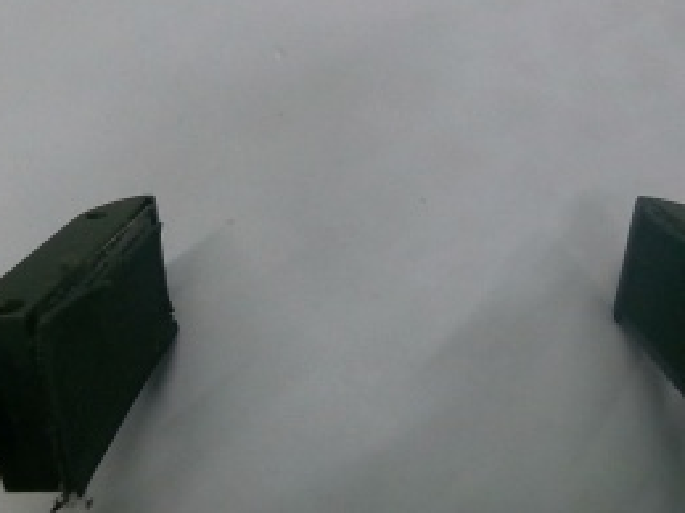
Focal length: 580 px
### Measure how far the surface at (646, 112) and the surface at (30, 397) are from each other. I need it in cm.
12.3 centimetres

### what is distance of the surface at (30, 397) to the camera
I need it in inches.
2.5 inches

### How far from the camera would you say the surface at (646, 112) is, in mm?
120 millimetres

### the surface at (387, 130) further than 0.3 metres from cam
no

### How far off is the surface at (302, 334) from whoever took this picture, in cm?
10.3 centimetres

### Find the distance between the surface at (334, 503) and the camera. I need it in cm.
9.2 centimetres

